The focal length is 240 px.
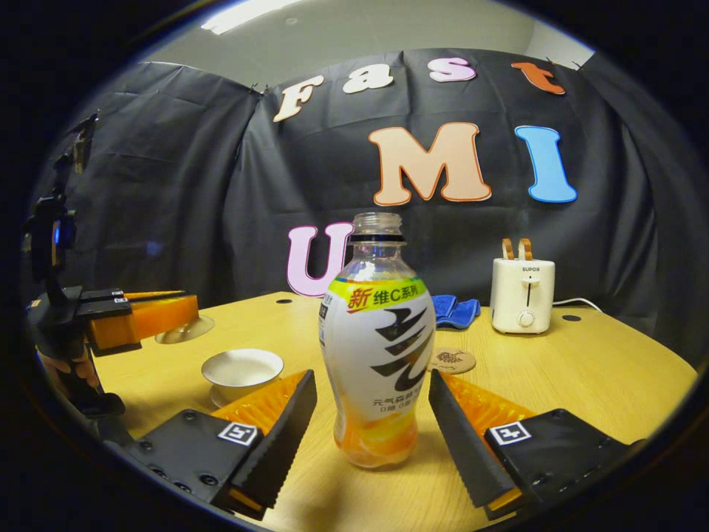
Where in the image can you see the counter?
[603, 377]

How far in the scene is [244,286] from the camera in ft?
3.083

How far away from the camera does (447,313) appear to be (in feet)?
1.760

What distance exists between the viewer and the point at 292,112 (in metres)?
0.871

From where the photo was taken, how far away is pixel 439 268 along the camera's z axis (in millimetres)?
705

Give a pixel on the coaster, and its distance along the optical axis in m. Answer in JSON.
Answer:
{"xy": [452, 361], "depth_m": 0.315}

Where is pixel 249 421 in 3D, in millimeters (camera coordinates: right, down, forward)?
(-52, 81, 80)

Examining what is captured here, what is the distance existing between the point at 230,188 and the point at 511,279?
1.125 meters

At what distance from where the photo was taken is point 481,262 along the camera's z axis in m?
0.637

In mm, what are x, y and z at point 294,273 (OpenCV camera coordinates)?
(-237, 34, 908)

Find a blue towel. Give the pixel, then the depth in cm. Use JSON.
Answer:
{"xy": [456, 309], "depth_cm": 57.8}

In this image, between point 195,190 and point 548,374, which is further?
point 195,190

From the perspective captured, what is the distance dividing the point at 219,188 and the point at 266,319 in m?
0.754

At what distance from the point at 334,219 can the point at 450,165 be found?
456 mm

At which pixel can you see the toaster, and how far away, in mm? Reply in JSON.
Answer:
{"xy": [523, 294], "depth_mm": 369}

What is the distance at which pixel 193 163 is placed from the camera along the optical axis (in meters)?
0.915

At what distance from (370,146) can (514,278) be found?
69.5 centimetres

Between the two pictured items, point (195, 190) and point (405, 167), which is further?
point (195, 190)

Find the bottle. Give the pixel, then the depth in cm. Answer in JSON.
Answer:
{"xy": [378, 347], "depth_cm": 10.3}

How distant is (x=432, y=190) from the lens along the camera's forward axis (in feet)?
2.252

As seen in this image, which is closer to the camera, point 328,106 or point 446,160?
point 446,160

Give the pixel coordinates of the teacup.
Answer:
(242, 369)

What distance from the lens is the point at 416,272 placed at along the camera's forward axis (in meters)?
0.744
